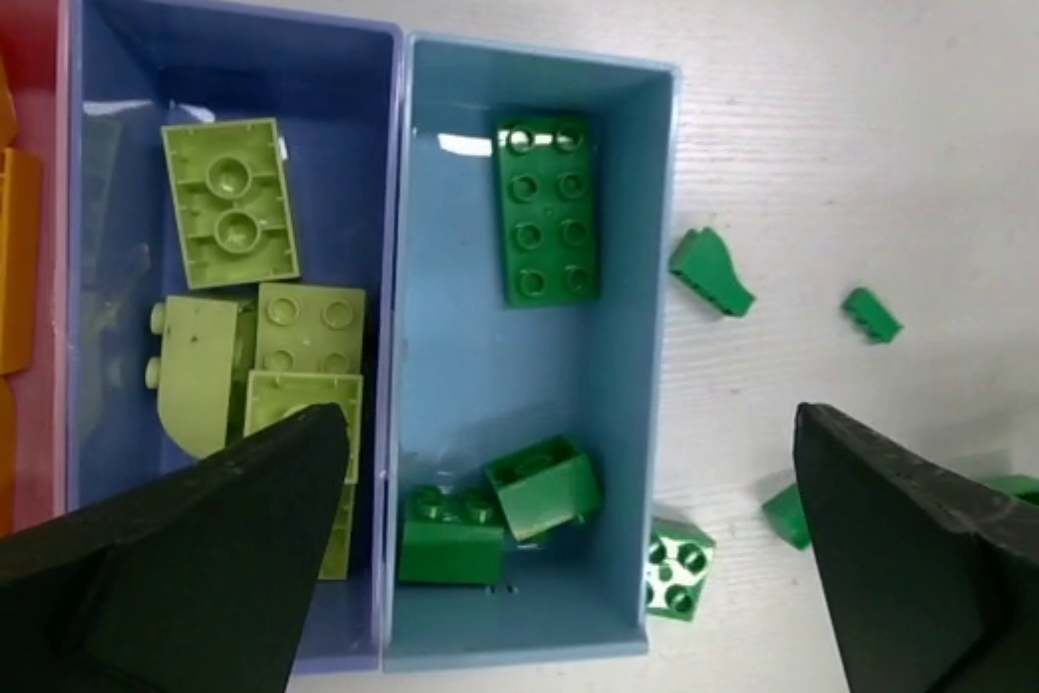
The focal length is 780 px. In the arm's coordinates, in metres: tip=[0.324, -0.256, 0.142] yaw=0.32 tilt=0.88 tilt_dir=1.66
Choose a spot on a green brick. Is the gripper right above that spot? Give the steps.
Green brick: at (542, 150)
Where the gripper would land: (484, 367)
Error right in the image ≈ 0.019 m
Error up in the image ≈ 0.074 m
Image right, in the arm's axes = (cos(yaw), sin(yaw)) = (cos(0.32), sin(0.32)) = (0.949, 0.315)
Image up, in the arm's axes = (-sin(yaw), cos(yaw)) = (-0.315, 0.949)
Move = error right * image right + error up * image up = 0.019 * (0.949, 0.315) + 0.074 * (-0.315, 0.949) = (-0.005, 0.076) m
New position = tip + move = (0.324, -0.256) + (-0.005, 0.076) = (0.319, -0.180) m
Length of the move = sqrt((-0.005)^2 + 0.076^2) = 0.076 m
Lined up (within 0.02 m)? 0.076 >= 0.02, so no
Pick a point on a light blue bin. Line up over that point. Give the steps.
Light blue bin: at (494, 379)
Where the gripper would land: (484, 367)
Error right in the image ≈ 0.003 m
Error up in the image ≈ -0.004 m
Image right, in the arm's axes = (cos(yaw), sin(yaw)) = (cos(0.32), sin(0.32)) = (0.949, 0.315)
Image up, in the arm's axes = (-sin(yaw), cos(yaw)) = (-0.315, 0.949)
Move = error right * image right + error up * image up = 0.003 * (0.949, 0.315) + (-0.004) * (-0.315, 0.949) = (0.004, -0.003) m
New position = tip + move = (0.324, -0.256) + (0.004, -0.003) = (0.328, -0.259) m
Length of the move = sqrt(0.004^2 + (-0.003)^2) = 0.005 m
Already lined up (within 0.02 m)? 0.005 < 0.02, so yes
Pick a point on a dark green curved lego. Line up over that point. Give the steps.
Dark green curved lego: at (701, 263)
Where the gripper would land: (484, 367)
Error right in the image ≈ 0.076 m
Error up in the image ≈ 0.036 m
Image right, in the arm's axes = (cos(yaw), sin(yaw)) = (cos(0.32), sin(0.32)) = (0.949, 0.315)
Image up, in the arm's axes = (-sin(yaw), cos(yaw)) = (-0.315, 0.949)
Move = error right * image right + error up * image up = 0.076 * (0.949, 0.315) + 0.036 * (-0.315, 0.949) = (0.061, 0.058) m
New position = tip + move = (0.324, -0.256) + (0.061, 0.058) = (0.385, -0.198) m
Length of the move = sqrt(0.061^2 + 0.058^2) = 0.084 m
Already lined up (within 0.02 m)? 0.084 >= 0.02, so no
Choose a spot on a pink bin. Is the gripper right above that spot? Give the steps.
Pink bin: at (24, 4)
Where the gripper would land: (484, 367)
Error right in the image ≈ -0.116 m
Error up in the image ≈ 0.095 m
Image right, in the arm's axes = (cos(yaw), sin(yaw)) = (cos(0.32), sin(0.32)) = (0.949, 0.315)
Image up, in the arm's axes = (-sin(yaw), cos(yaw)) = (-0.315, 0.949)
Move = error right * image right + error up * image up = -0.116 * (0.949, 0.315) + 0.095 * (-0.315, 0.949) = (-0.140, 0.054) m
New position = tip + move = (0.324, -0.256) + (-0.140, 0.054) = (0.184, -0.202) m
Length of the move = sqrt((-0.140)^2 + 0.054^2) = 0.150 m
Lined up (within 0.02 m)? 0.150 >= 0.02, so no
